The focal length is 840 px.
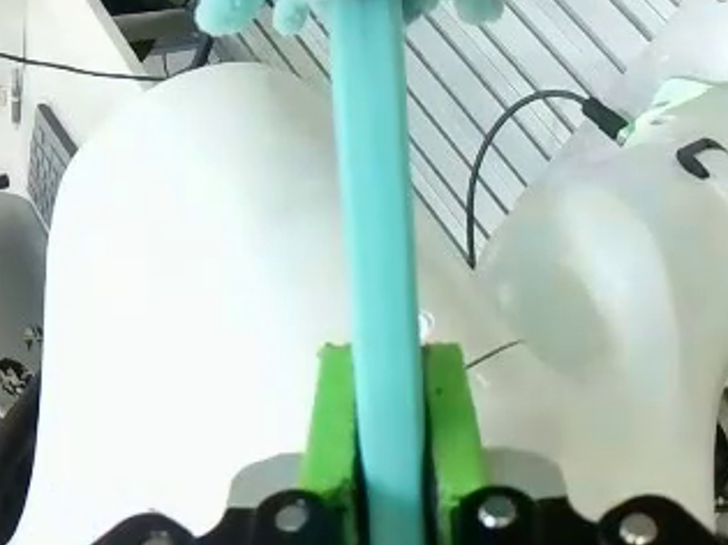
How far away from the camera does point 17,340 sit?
0.843m

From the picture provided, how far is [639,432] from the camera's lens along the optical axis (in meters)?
0.234

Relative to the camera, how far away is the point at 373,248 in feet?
0.368

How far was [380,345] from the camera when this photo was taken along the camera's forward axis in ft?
0.380

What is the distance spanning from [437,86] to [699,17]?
22.7cm

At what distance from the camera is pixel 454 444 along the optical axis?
11.9cm

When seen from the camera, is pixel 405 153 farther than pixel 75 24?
No

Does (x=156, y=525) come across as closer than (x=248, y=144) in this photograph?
Yes

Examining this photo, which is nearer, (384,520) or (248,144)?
(384,520)

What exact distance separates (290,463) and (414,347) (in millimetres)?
25

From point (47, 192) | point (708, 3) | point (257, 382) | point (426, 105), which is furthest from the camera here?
point (47, 192)

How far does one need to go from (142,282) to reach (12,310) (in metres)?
0.734

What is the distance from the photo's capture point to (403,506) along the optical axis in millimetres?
122

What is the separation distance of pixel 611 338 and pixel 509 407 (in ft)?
0.203

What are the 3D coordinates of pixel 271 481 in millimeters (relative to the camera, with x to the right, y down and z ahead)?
(-13, 30, 115)

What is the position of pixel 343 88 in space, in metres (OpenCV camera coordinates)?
(-0.003, -0.024, 0.108)

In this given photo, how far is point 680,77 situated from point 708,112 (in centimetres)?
10.5

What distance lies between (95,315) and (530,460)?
144 mm

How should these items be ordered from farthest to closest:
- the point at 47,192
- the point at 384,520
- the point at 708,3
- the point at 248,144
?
1. the point at 47,192
2. the point at 708,3
3. the point at 248,144
4. the point at 384,520

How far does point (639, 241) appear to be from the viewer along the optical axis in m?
0.263

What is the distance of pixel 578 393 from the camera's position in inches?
9.09

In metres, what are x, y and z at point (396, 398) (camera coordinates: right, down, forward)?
(0.005, 0.018, 0.118)

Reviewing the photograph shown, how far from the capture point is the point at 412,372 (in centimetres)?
11.8
